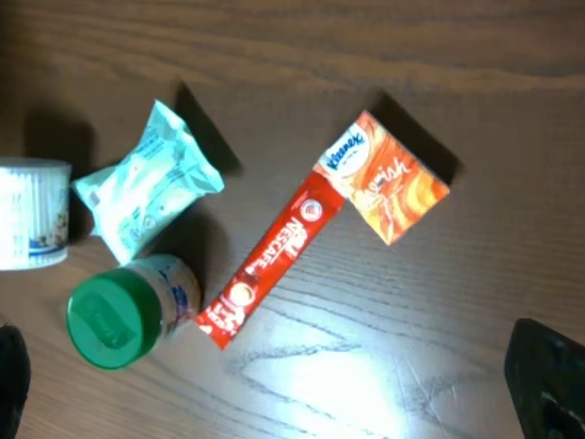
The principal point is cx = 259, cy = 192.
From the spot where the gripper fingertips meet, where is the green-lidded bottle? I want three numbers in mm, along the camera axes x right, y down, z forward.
[-81, 37, 216]
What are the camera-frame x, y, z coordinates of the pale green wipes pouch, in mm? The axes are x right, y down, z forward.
[-93, 1, 365]
